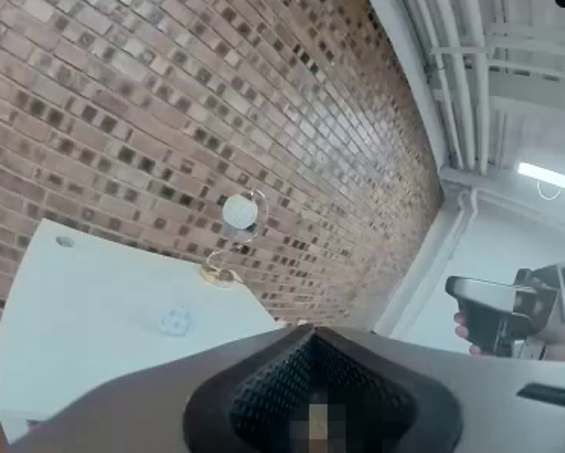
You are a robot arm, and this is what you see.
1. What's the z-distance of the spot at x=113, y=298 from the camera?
Estimated at 52.6cm.
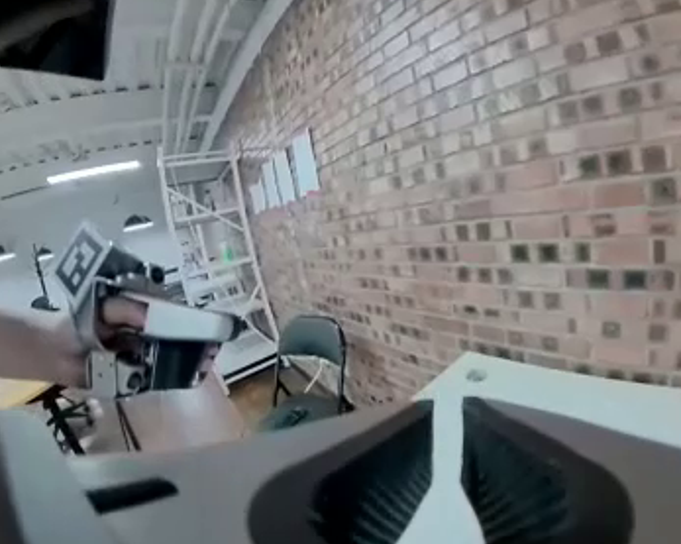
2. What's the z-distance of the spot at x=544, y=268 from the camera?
Estimated at 56.9cm.
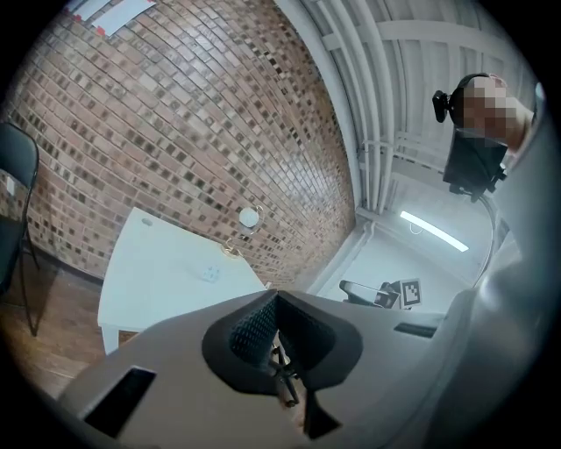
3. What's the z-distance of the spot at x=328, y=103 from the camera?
Estimated at 97.2cm.
